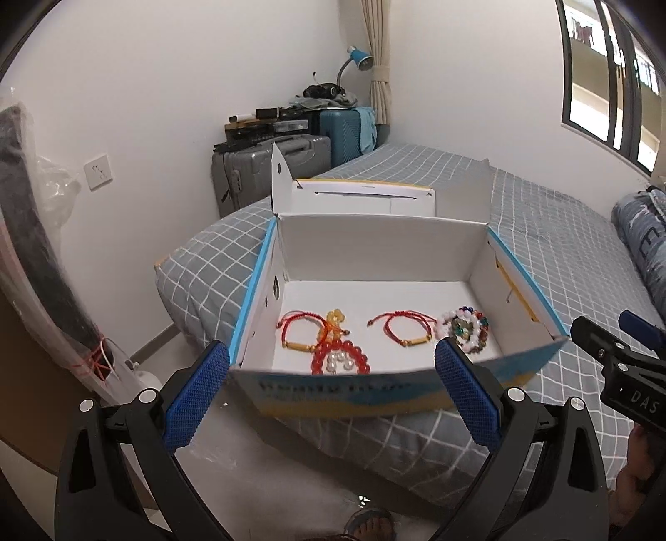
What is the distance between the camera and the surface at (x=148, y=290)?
Maybe 80.2 centimeters.

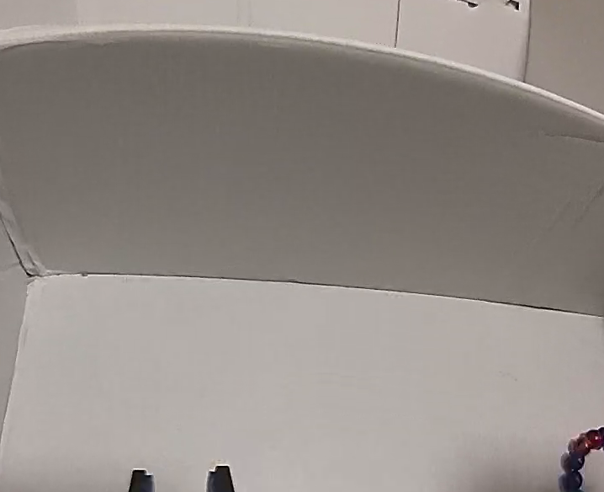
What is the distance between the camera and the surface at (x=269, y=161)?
Maybe 17.5 centimeters.

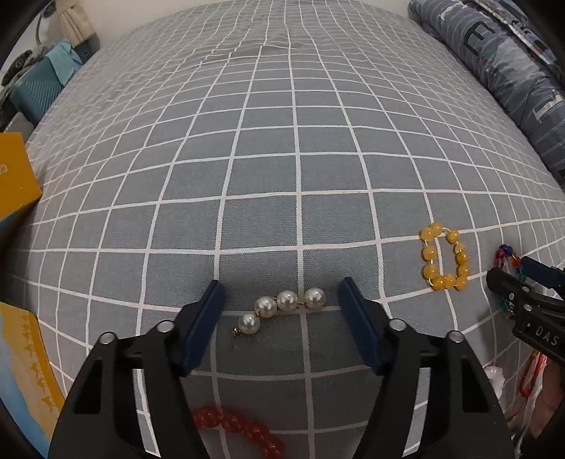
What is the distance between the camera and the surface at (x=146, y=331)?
Maybe 9.9 centimeters.

